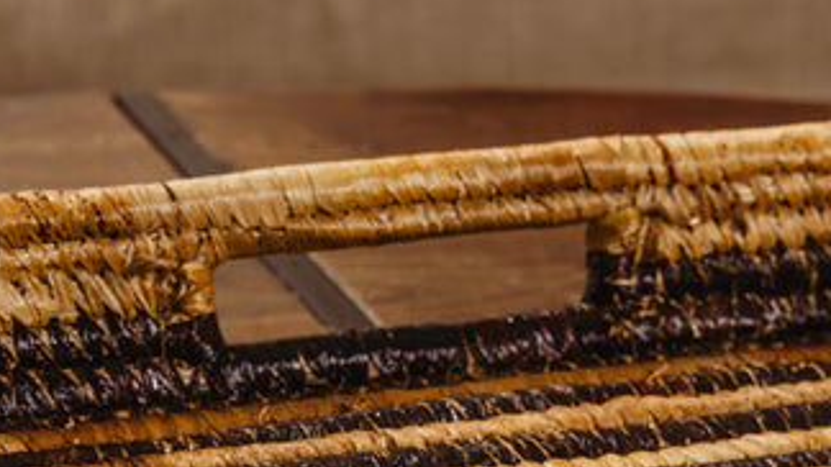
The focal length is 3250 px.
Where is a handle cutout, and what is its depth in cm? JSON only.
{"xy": [414, 283], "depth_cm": 93.2}
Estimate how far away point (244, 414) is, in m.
0.808
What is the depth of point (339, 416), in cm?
81.0
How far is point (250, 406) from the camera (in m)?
0.811
